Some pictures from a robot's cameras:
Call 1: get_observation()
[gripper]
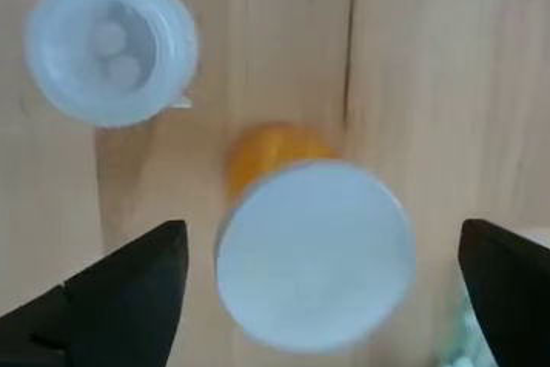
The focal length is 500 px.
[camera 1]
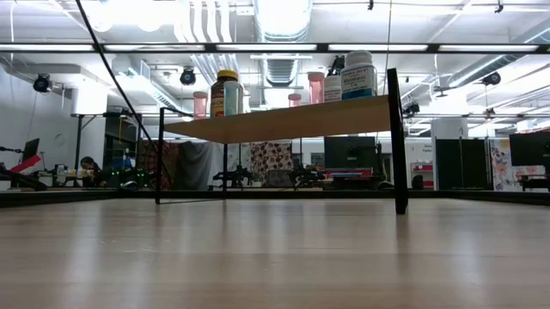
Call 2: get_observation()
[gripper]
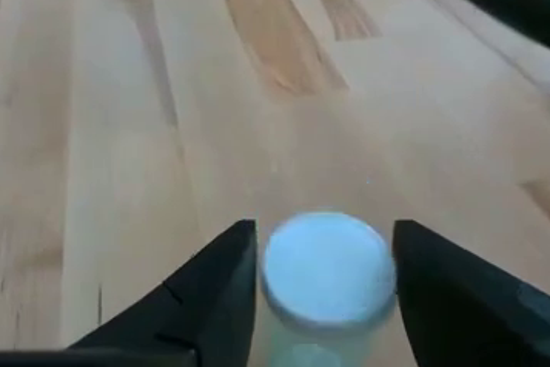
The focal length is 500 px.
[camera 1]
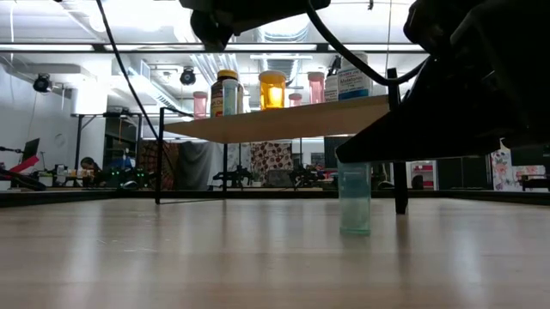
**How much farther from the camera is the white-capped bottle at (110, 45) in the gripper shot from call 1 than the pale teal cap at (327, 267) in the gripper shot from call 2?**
0.027 metres.

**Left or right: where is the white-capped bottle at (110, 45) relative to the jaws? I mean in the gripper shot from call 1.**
Left.

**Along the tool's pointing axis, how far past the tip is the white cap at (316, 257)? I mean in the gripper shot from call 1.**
0.024 metres.

